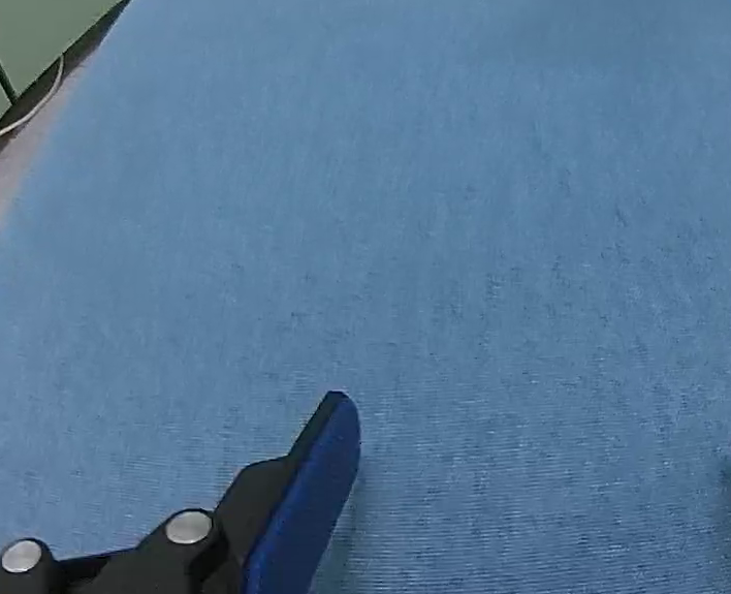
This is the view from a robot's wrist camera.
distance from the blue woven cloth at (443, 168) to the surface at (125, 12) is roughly 22.3 centimeters
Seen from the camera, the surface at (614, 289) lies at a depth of 14.4 centimeters.
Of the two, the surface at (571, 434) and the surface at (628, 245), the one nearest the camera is the surface at (571, 434).
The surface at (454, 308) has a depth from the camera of 15.2 centimeters.
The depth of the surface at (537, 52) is 20.6 centimeters.
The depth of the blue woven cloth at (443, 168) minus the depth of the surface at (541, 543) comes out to 6.4 centimeters.
